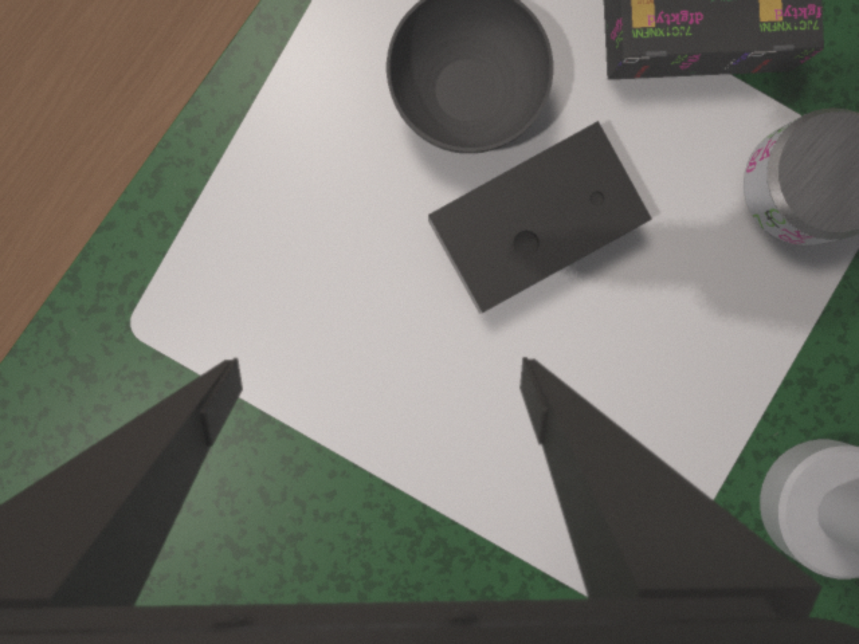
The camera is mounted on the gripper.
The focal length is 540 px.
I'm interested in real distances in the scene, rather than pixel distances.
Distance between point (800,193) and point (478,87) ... 221 millimeters
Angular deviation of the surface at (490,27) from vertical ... 49°
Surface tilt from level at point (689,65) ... 90°
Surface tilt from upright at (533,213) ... 90°
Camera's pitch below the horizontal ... 90°
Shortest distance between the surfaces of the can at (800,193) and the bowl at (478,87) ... 149 millimeters
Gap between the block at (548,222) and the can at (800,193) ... 75 millimeters
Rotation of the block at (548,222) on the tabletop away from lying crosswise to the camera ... 29°
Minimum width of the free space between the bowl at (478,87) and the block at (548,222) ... 15 millimeters
